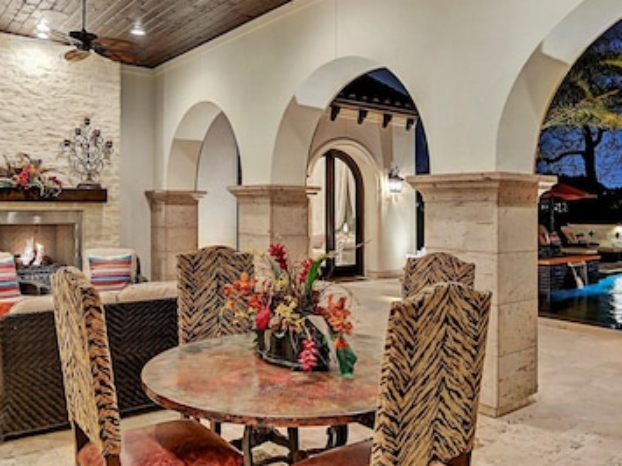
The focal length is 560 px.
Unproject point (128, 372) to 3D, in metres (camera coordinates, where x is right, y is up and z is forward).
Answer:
(-1.24, -0.95, 4.00)

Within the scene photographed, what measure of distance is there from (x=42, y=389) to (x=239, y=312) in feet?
6.26

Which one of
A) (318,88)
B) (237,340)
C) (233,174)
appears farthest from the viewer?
(233,174)

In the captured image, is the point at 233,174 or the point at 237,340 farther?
the point at 233,174

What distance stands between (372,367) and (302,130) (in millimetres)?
4071

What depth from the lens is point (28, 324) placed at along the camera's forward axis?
12.1 feet

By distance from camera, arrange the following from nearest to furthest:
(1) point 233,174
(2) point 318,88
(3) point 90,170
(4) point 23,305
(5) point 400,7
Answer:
1. (4) point 23,305
2. (5) point 400,7
3. (2) point 318,88
4. (3) point 90,170
5. (1) point 233,174

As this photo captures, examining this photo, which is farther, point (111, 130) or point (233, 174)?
point (233, 174)

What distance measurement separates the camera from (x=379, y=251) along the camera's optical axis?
11317 mm

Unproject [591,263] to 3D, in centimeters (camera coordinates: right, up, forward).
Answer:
(572, -62, 1090)

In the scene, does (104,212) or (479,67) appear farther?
(104,212)

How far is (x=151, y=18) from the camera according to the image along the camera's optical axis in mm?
6500

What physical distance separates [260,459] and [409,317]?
5.42ft

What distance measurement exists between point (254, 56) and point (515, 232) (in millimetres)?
3790

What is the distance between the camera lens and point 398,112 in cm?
1090

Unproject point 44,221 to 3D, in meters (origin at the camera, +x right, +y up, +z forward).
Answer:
(-3.57, 0.17, 7.90)

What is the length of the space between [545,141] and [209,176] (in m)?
9.96

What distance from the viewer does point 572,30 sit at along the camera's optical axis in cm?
353

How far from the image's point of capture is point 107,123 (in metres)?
8.35

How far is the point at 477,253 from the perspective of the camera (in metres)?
3.97

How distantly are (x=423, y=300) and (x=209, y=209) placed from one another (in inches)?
343

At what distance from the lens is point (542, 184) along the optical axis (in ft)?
13.7

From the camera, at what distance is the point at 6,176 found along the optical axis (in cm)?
759
